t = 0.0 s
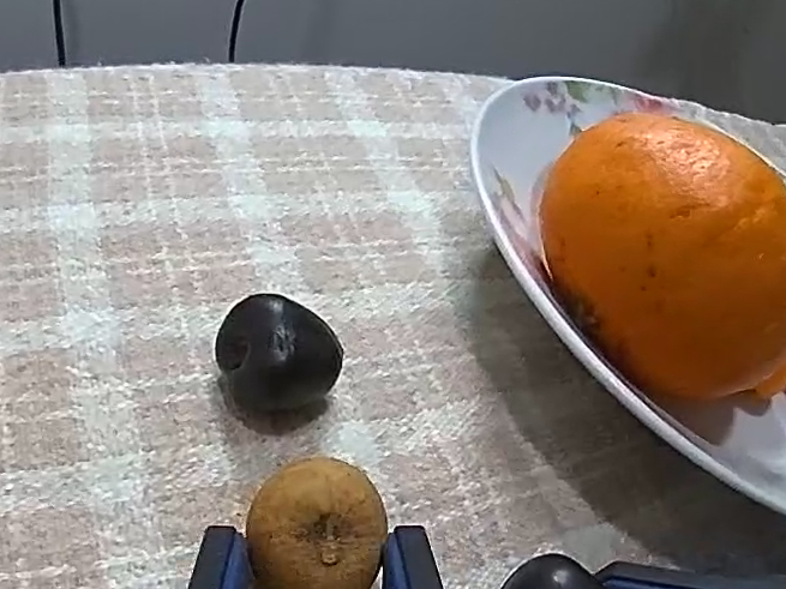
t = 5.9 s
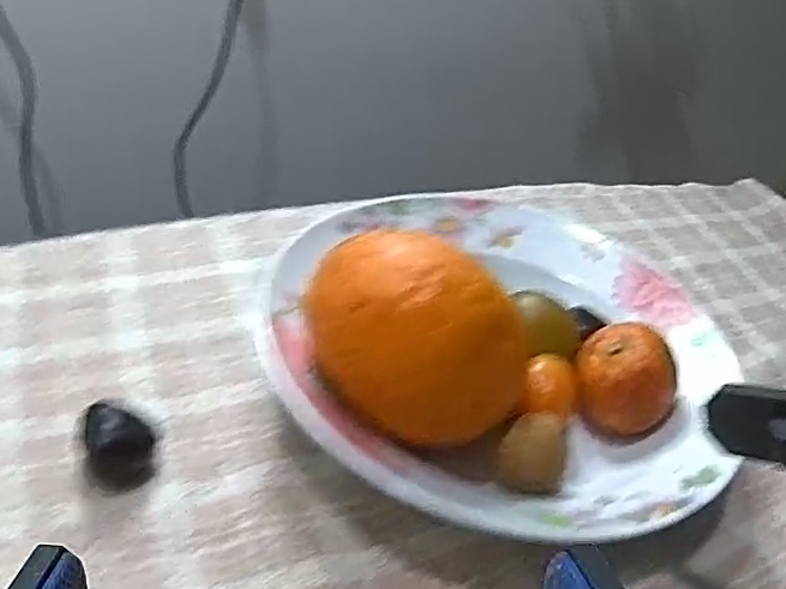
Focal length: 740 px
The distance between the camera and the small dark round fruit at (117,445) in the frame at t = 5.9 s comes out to 0.216 m.
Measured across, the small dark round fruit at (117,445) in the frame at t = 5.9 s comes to 0.024 m.
